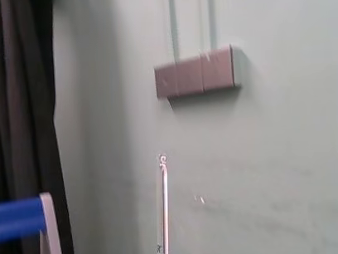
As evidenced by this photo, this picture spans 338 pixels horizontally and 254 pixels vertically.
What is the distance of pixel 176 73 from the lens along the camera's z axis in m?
0.887

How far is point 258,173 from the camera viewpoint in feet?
2.521

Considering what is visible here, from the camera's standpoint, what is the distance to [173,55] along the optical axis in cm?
94.1

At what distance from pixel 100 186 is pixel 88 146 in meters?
0.176

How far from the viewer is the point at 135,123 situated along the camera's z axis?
1.100 m

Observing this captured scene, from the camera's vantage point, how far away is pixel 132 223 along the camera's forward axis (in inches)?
45.37

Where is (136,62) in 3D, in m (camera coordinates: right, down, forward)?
(-0.108, -0.210, 1.074)

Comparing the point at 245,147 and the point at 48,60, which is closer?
the point at 245,147

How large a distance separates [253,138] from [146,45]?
466mm

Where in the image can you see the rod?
[163,224]

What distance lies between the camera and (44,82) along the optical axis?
40.80 inches

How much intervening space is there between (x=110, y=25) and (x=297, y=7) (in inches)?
26.65

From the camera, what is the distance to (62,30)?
1.442 m

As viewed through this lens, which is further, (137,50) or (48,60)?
(48,60)

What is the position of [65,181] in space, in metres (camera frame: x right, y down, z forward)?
(-0.502, 0.264, 1.539)

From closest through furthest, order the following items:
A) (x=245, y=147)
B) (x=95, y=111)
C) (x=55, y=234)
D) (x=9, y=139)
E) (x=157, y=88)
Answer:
(x=55, y=234)
(x=245, y=147)
(x=157, y=88)
(x=9, y=139)
(x=95, y=111)

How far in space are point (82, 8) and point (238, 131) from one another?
857 mm

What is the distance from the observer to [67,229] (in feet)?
3.424
